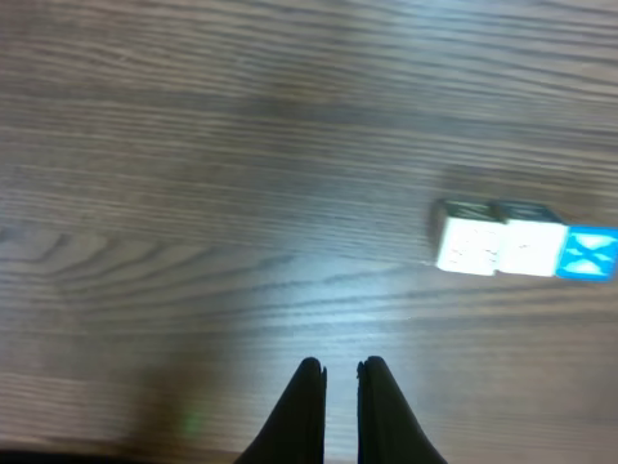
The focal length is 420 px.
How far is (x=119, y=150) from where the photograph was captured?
24.4 centimetres

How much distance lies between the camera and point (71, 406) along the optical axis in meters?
0.334

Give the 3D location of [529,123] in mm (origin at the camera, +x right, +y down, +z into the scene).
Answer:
(118, -58, 215)

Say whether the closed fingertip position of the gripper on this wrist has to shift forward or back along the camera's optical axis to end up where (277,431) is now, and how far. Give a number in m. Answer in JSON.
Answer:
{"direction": "back", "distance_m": 0.031}

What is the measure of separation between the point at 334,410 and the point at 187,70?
25.0 cm

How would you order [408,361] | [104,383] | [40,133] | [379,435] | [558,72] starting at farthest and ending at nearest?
[104,383]
[408,361]
[40,133]
[558,72]
[379,435]

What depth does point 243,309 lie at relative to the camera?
0.281m

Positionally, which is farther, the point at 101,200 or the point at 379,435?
the point at 101,200

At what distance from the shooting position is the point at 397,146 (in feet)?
0.745

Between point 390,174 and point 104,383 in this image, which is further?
point 104,383

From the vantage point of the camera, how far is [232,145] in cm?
23.6

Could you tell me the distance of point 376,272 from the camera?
26.1 centimetres

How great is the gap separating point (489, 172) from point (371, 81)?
0.272ft

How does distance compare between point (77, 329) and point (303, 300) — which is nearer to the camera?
point (303, 300)

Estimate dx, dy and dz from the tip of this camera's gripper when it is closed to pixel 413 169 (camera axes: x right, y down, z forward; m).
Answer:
(0.054, -0.069, 0.136)

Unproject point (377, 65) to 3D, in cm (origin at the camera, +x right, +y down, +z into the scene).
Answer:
(3.5, -8.5, 21.1)

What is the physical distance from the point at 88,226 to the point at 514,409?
1.042ft

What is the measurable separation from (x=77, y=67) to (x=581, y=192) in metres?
0.284

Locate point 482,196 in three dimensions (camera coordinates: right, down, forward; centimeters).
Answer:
(10.0, -2.0, 23.4)

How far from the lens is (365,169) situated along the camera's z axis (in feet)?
0.769

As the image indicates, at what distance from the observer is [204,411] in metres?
0.324

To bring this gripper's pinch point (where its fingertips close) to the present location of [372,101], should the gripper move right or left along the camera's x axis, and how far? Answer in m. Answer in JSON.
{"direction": "right", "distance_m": 0.028}

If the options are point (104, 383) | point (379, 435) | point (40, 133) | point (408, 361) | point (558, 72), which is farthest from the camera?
point (104, 383)

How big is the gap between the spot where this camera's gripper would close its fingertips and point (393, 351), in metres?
0.203

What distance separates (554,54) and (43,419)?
0.433m

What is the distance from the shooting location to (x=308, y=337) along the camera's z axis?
0.286 metres

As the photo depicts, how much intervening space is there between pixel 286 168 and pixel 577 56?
161 millimetres
